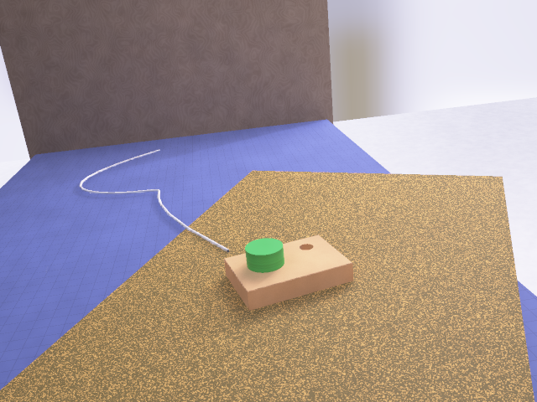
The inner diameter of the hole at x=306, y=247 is 1.3 centimetres.
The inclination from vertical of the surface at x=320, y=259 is 90 deg.
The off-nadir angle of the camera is 69 deg.
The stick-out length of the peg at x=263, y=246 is 1.6 centimetres.
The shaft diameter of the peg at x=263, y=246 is 3.2 centimetres.
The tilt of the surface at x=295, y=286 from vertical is 0 deg.
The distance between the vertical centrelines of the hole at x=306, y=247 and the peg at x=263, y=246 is 4.5 centimetres.
